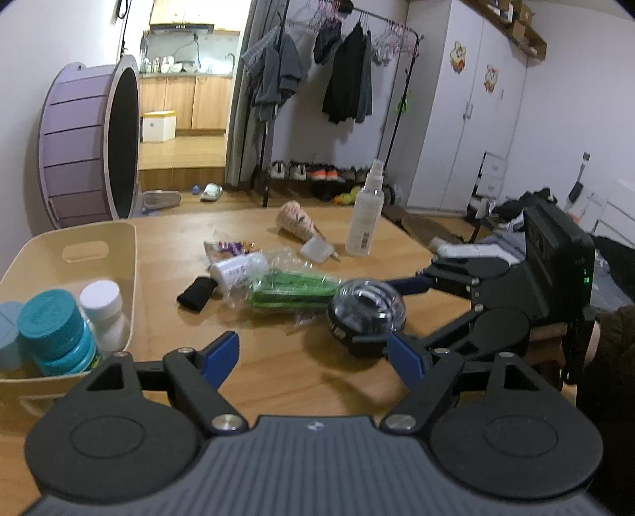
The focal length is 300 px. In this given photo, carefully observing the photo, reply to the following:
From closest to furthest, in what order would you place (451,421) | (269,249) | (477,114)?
(451,421) < (269,249) < (477,114)

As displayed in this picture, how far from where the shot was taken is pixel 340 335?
240 mm

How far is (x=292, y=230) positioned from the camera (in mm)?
431

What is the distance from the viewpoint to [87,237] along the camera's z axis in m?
0.244

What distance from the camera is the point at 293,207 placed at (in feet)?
1.418

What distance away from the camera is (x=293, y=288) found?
27.8 centimetres

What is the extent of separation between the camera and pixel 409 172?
207.7cm

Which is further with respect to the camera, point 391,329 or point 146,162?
point 146,162

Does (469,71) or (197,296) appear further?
(469,71)

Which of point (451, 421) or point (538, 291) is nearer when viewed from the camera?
point (451, 421)

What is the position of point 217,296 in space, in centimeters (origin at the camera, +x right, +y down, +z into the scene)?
(-10.2, 3.2, 29.9)

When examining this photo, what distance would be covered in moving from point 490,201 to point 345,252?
2.647 metres

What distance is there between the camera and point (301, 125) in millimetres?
2003

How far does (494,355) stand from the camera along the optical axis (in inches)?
6.04

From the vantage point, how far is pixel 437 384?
0.079 m

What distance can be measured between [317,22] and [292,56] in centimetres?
40.6

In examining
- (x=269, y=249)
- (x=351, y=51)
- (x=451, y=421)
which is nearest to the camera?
(x=451, y=421)

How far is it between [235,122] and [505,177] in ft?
8.133

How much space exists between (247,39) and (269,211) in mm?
1747

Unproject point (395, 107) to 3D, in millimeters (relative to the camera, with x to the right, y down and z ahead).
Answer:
(653, -1273, 2067)

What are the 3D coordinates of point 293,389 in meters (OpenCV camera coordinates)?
(-0.016, 0.097, 0.220)

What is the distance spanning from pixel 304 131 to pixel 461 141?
1.253 m

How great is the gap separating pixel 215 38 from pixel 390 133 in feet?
8.946
